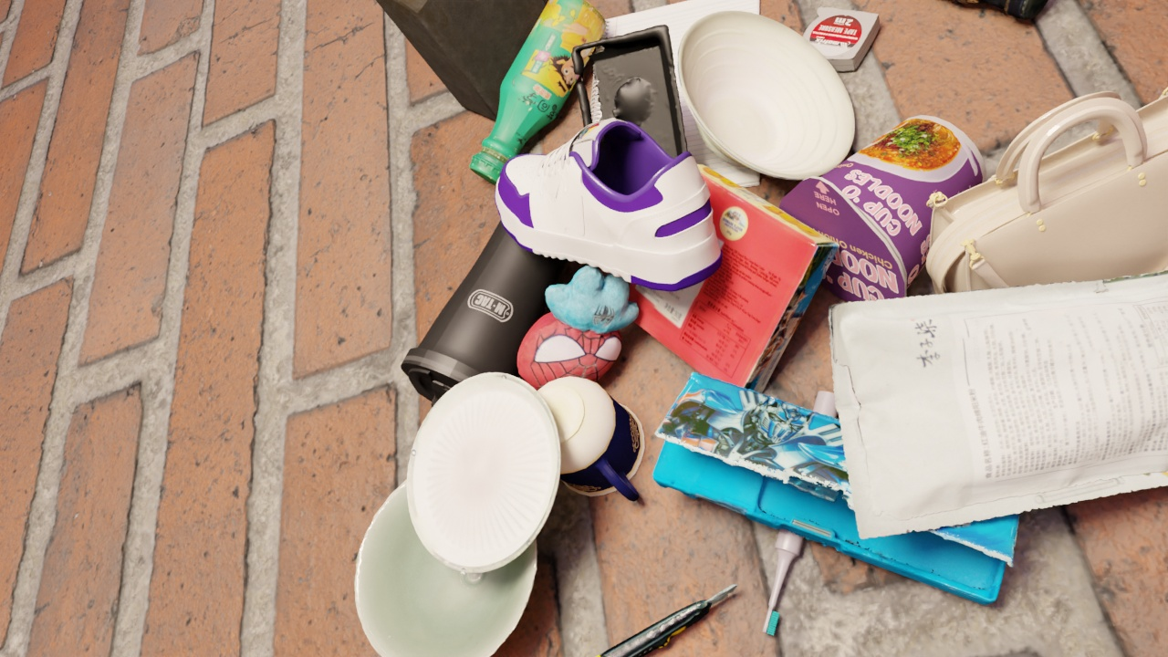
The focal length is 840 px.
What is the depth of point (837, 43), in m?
0.78
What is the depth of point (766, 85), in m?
0.72
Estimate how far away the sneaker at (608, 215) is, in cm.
67.4
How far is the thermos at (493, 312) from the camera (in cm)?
78.0
